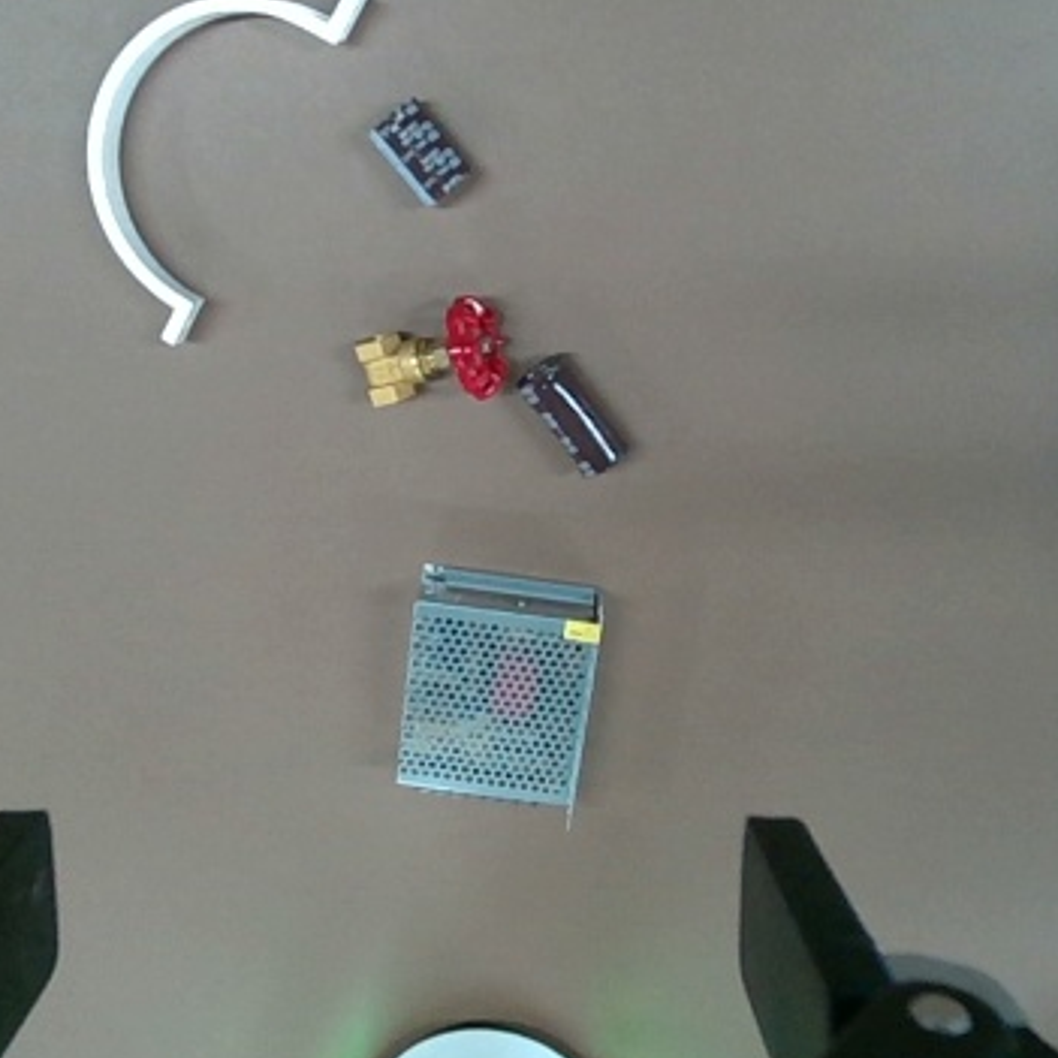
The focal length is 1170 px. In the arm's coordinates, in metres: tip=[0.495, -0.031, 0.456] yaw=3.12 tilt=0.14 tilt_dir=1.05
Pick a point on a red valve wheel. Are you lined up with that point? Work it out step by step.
Red valve wheel: at (477, 342)
Spot straight below the gripper: (510, 370)
Offset right in the image: about -0.014 m
Offset up in the image: about 0.021 m
Image right, in the arm's axes = (cos(yaw), sin(yaw)) = (cos(3.12), sin(3.12)) = (-1.000, 0.022)
Image up, in the arm's axes = (-sin(yaw), cos(yaw)) = (-0.022, -1.000)
Move = offset right * image right + offset up * image up = -0.014 * (-1.000, 0.022) + 0.021 * (-0.022, -1.000) = (0.014, -0.021) m
Goal = tip + move = (0.495, -0.031) + (0.014, -0.021) = (0.509, -0.052) m
Distance to move = sqrt(0.014^2 + (-0.021)^2) = 0.025 m
Lined up (within 0.02 m)? 0.025 >= 0.02, so no
